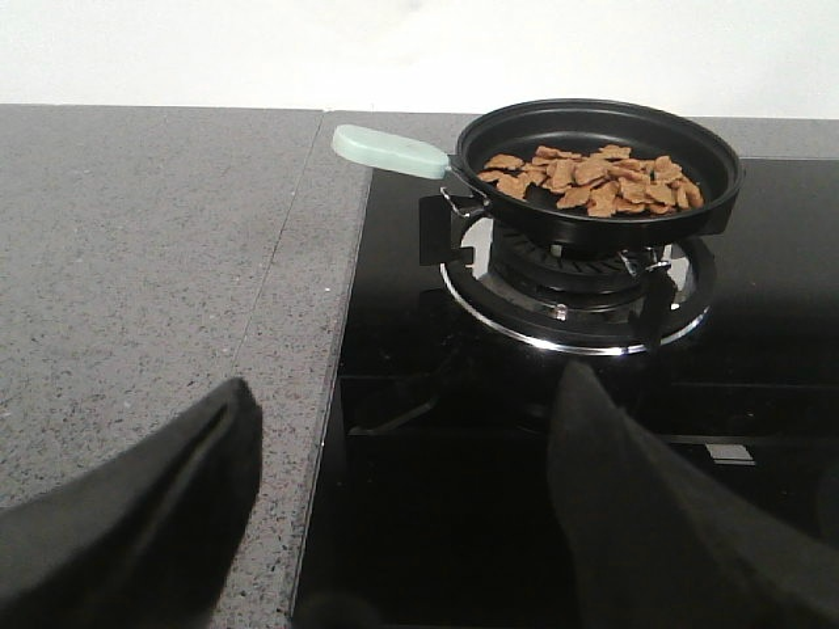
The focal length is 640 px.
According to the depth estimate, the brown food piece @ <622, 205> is three hundred sixty-nine millimetres from the camera.
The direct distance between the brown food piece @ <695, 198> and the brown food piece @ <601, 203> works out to fifty-six millimetres.
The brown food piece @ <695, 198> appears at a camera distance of three hundred seventy-two millimetres.
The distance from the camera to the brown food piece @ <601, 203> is three hundred sixty-six millimetres.
